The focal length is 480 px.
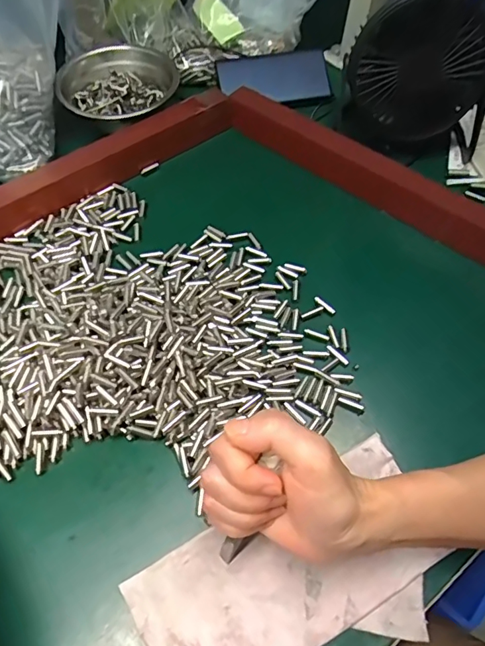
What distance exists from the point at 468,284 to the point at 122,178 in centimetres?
35.6

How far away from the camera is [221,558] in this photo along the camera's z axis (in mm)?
302

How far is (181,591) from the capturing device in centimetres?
29.2

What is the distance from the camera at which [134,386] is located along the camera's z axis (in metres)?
0.351

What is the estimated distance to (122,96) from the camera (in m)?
0.501

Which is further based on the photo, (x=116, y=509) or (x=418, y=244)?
(x=418, y=244)

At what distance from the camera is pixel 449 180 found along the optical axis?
1.596 ft

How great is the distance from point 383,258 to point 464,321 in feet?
0.349

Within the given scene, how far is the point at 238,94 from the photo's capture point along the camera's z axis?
520 millimetres

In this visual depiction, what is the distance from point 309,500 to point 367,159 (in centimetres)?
33.3

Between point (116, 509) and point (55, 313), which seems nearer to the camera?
point (116, 509)

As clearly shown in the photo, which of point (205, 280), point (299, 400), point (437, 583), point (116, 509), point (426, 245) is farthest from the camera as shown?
point (426, 245)

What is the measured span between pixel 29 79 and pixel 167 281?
0.805ft

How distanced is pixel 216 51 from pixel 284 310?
1.137 ft

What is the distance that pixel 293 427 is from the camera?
0.770 feet

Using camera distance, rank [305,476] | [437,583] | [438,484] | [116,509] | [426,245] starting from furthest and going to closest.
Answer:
[426,245] → [116,509] → [437,583] → [438,484] → [305,476]

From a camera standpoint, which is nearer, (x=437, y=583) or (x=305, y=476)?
(x=305, y=476)

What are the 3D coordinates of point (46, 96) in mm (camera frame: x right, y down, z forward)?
(-190, -220, 462)

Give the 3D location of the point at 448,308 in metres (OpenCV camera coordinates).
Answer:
(0.217, -0.015, 0.502)

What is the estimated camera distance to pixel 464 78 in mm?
472

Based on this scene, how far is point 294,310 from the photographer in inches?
15.74

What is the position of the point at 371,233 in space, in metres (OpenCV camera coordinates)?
(0.137, -0.094, 0.506)

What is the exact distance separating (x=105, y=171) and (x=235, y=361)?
24.6 centimetres
